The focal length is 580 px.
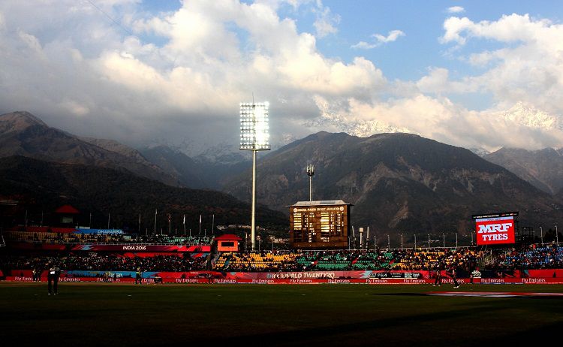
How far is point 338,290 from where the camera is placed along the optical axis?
198 ft

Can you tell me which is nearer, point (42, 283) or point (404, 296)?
point (404, 296)

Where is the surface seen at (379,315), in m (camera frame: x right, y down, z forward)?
(4.24, 6.16, 25.00)

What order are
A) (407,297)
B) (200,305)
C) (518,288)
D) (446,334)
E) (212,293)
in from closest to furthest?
(446,334) → (200,305) → (407,297) → (212,293) → (518,288)

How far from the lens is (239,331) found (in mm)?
18828

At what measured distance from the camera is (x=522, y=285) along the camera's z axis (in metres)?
73.8

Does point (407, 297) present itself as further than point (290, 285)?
No

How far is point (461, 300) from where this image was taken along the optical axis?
3647cm

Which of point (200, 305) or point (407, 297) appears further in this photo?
point (407, 297)

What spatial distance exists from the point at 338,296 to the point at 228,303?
12.7 meters

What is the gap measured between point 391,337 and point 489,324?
596 cm

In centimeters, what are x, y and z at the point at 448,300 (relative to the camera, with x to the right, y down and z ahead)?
(1059, 807, 3662)

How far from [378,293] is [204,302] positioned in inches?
799

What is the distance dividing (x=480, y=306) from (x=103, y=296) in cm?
2628

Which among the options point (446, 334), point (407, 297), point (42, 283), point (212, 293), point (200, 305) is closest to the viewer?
point (446, 334)

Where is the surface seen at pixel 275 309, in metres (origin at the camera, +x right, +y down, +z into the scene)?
(-0.32, 6.82, 28.91)

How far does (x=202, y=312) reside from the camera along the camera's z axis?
26.7m

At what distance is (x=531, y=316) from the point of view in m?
24.7

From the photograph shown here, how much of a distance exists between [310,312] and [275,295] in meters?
20.7

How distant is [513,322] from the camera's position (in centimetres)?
2202

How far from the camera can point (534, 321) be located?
73.4 ft

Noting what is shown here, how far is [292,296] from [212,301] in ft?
32.7

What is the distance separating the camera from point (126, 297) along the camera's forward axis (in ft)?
133
